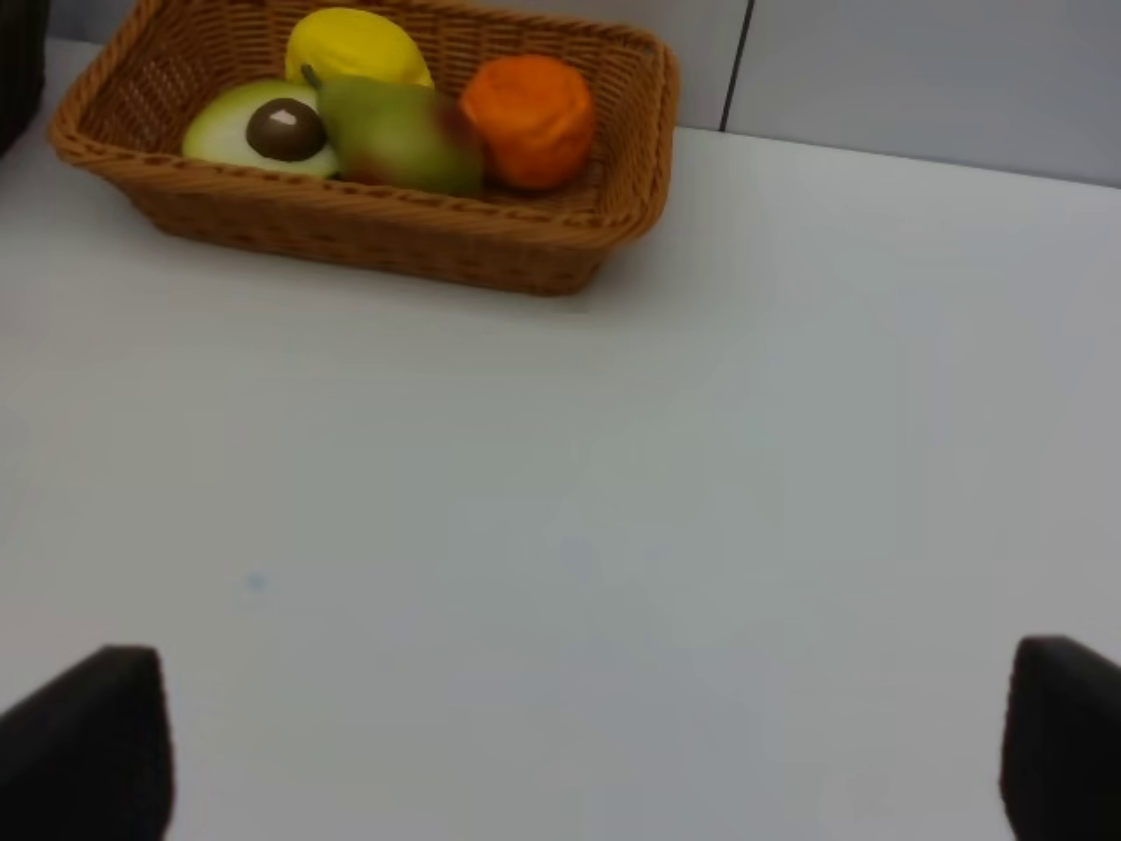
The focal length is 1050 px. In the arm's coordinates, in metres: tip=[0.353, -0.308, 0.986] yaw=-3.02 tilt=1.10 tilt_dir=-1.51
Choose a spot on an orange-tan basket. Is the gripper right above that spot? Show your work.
Orange-tan basket: pixel (386, 237)
Going straight down, the gripper lands: below the image
Offset right in the image ≈ -0.062 m
Offset up in the image ≈ 0.350 m
Image right, in the arm's axes = (cos(yaw), sin(yaw)) = (cos(-3.02), sin(-3.02)) = (-0.993, -0.121)
Image up, in the arm's axes = (-sin(yaw), cos(yaw)) = (0.121, -0.993)
Move = offset right × image right + offset up × image up = -0.062 × (-0.993, -0.121) + 0.350 × (0.121, -0.993) = (0.104, -0.340) m
Target = tip + move = (0.353, -0.308) + (0.104, -0.340) = (0.457, -0.648) m
Distance to move = √(0.104² + (-0.340)²) = 0.356 m
Lined up (within 0.02 m)? 0.356 ≥ 0.02, so no
